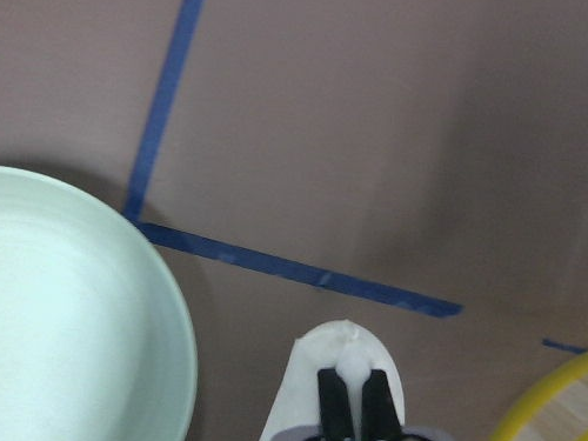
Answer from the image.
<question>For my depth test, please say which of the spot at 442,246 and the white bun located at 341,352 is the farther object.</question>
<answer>The spot at 442,246.</answer>
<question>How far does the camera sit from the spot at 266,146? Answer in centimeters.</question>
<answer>30 cm.</answer>
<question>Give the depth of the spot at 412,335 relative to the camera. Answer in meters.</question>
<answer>0.32 m.</answer>
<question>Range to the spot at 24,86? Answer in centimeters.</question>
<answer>29 cm.</answer>
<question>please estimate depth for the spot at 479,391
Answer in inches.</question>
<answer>13 in.</answer>
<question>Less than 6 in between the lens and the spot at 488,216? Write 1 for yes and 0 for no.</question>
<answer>0</answer>
